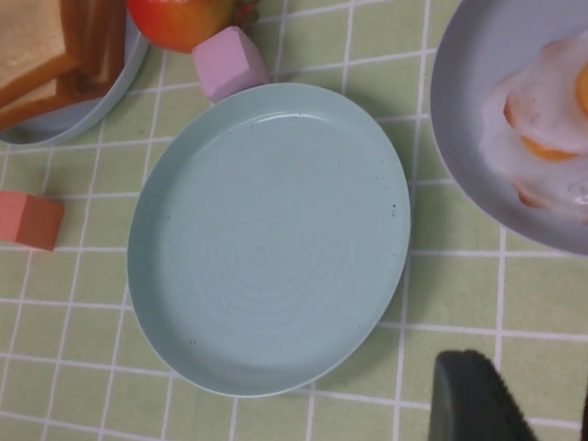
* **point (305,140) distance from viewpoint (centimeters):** 41
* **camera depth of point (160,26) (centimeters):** 42
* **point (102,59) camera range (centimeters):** 48
